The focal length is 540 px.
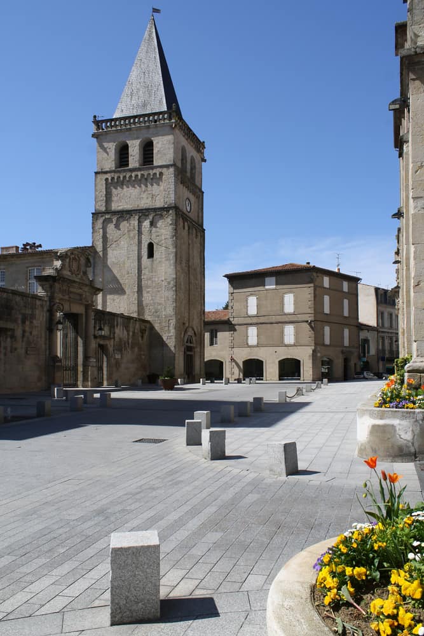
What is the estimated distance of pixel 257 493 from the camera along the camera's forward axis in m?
6.28

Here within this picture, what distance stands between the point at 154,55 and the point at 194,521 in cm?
4464

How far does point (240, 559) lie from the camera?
4.18 meters

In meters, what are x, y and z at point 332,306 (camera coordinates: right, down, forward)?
(10.61, -1.03, 47.78)

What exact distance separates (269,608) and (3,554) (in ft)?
8.82

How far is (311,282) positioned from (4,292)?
2791 cm

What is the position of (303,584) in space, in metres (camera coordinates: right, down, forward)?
(0.46, 1.35, 2.74)

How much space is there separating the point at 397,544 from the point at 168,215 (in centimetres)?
3775

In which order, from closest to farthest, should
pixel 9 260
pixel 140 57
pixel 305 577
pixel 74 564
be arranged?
pixel 305 577
pixel 74 564
pixel 9 260
pixel 140 57

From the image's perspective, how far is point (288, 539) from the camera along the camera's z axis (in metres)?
4.59

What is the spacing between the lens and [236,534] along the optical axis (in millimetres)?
4777

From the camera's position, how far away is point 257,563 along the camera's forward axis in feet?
13.5

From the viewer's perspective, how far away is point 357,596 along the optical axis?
2584mm

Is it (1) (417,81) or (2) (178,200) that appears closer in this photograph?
(1) (417,81)

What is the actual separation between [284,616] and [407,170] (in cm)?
1246

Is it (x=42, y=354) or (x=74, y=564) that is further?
(x=42, y=354)

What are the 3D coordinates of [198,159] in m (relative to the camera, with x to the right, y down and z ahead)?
(-1.13, -13.39, 46.12)

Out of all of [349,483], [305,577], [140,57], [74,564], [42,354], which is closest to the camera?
[305,577]

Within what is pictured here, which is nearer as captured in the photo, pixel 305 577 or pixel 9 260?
pixel 305 577

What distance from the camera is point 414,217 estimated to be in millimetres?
10008

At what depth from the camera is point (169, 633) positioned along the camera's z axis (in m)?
3.09

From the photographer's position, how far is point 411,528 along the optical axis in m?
2.96

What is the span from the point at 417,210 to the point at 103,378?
25633 mm
